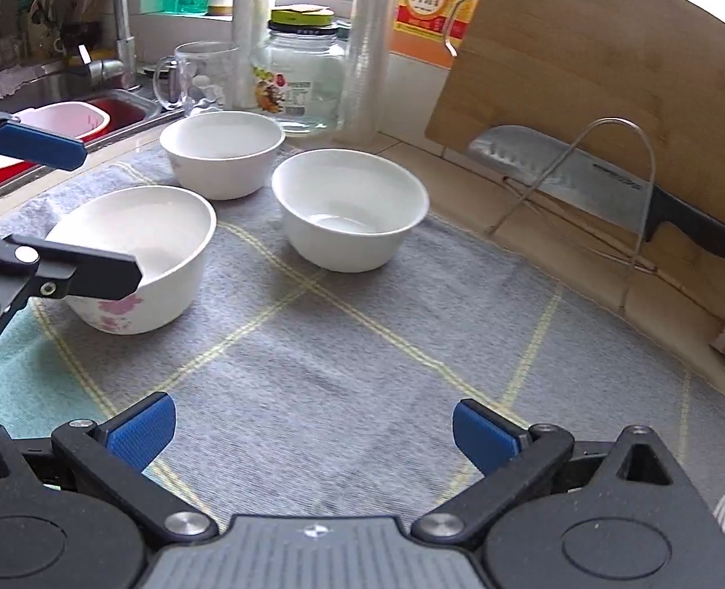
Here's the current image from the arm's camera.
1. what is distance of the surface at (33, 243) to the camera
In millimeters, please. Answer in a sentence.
I'd estimate 112 millimeters.
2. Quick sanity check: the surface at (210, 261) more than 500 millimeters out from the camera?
No
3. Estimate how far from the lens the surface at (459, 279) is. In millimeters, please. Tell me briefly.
326 millimeters or so.
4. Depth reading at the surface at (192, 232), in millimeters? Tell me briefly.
About 258 millimeters from the camera.
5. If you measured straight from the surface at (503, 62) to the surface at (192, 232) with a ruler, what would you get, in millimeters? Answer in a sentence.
It comes to 308 millimeters.
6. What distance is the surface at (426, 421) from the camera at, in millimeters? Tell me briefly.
Roughly 234 millimeters from the viewpoint.
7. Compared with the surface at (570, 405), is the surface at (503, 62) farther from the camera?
Yes
